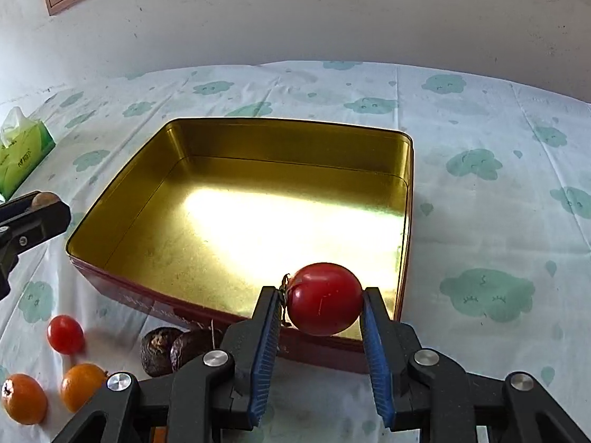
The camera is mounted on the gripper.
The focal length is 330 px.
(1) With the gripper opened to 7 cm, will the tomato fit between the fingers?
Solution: Yes.
